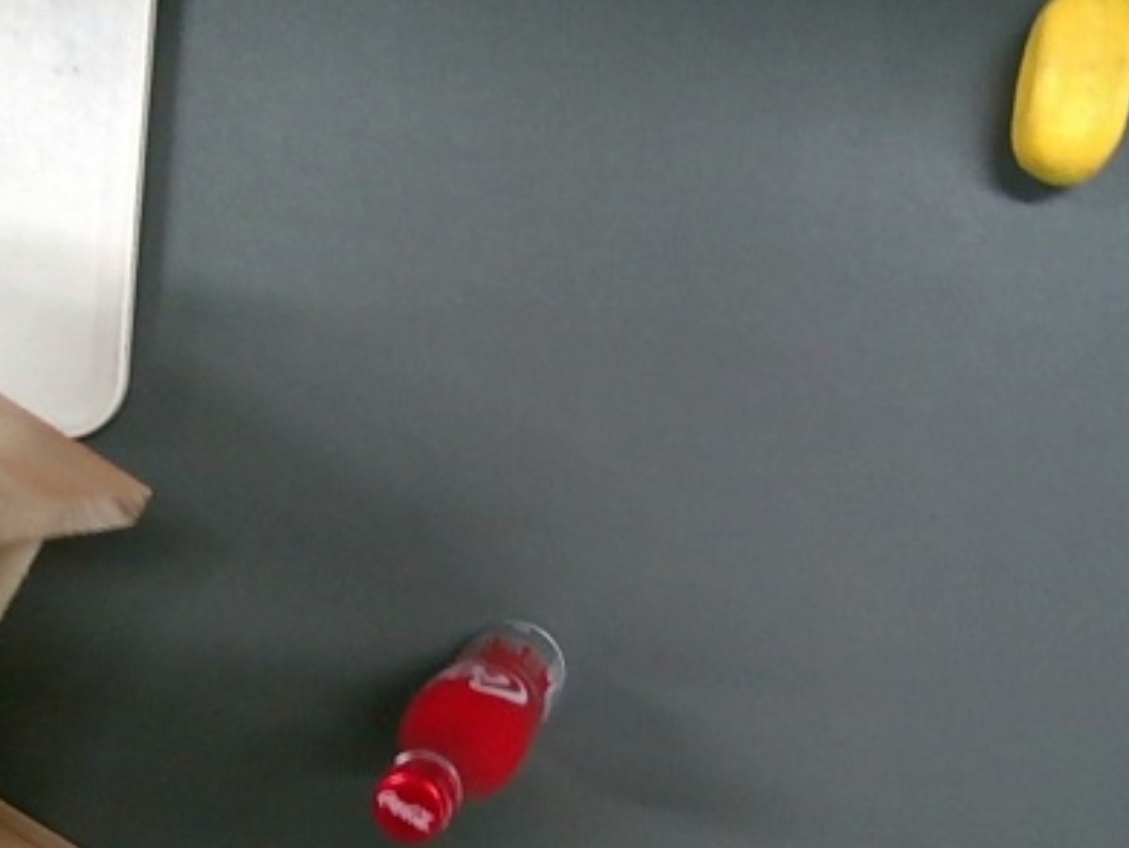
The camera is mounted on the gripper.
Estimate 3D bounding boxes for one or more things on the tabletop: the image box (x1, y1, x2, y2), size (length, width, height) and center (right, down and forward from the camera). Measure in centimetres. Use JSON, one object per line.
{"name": "red Coca-Cola bottle", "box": [373, 622, 564, 842], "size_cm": [5.0, 4.0, 18.3], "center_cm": [-3.6, 12.3, 47.9]}

